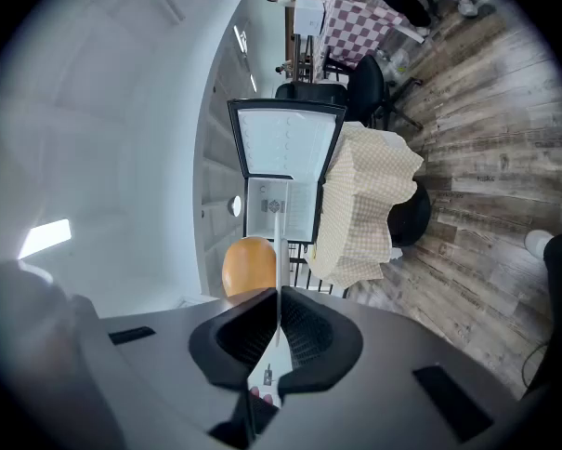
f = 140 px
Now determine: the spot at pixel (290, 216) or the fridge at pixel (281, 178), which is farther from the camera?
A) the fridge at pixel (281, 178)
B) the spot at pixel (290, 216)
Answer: B) the spot at pixel (290, 216)
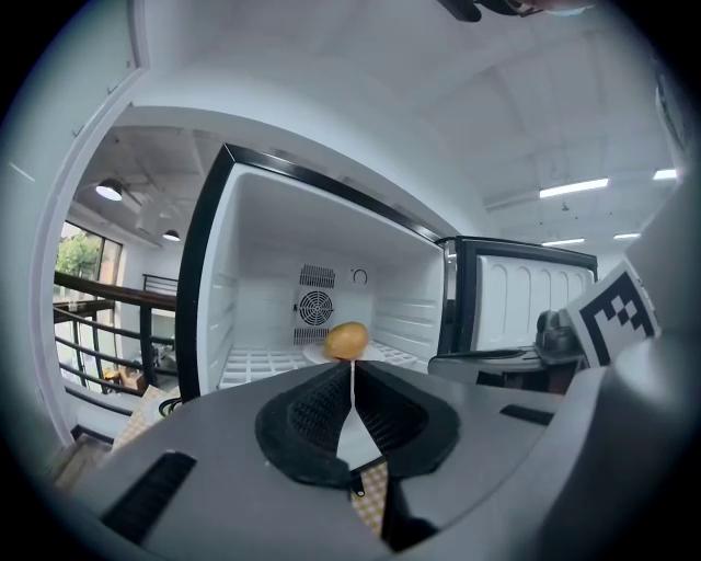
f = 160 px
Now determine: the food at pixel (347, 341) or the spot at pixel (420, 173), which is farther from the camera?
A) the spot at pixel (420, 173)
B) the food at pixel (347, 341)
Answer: A) the spot at pixel (420, 173)
